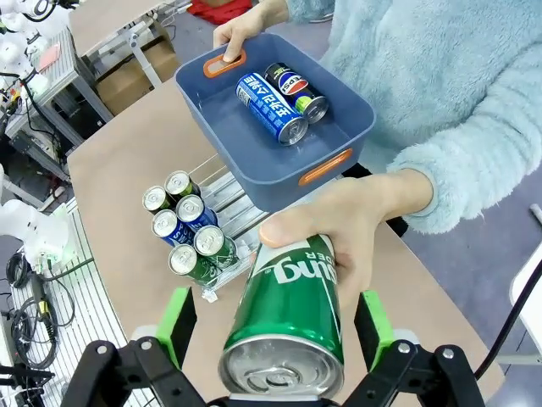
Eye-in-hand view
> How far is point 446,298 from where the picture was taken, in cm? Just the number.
51.5
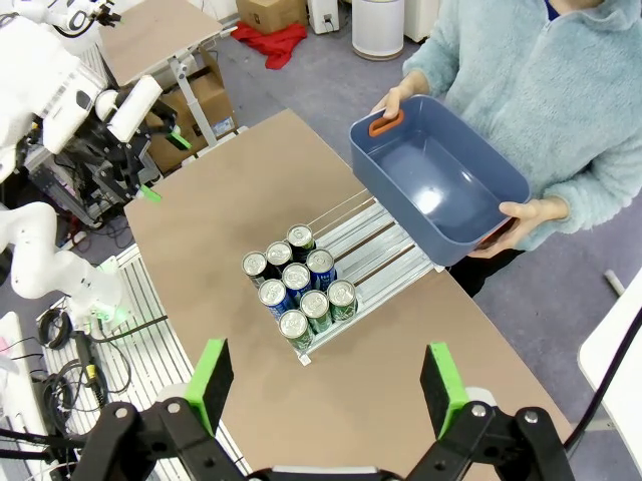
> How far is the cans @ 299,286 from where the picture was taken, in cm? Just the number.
65.7
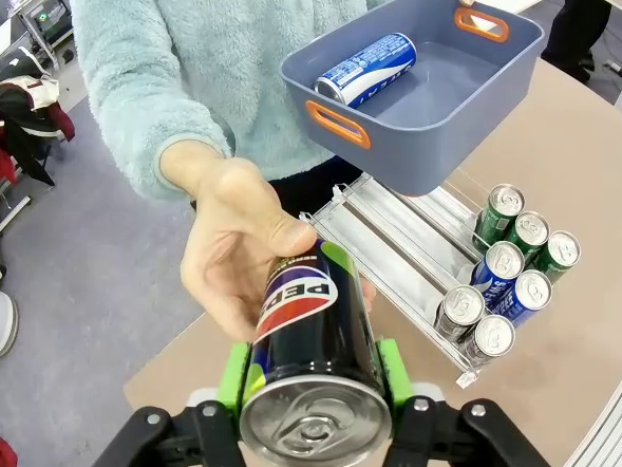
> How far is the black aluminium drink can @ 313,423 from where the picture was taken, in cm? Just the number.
10.8
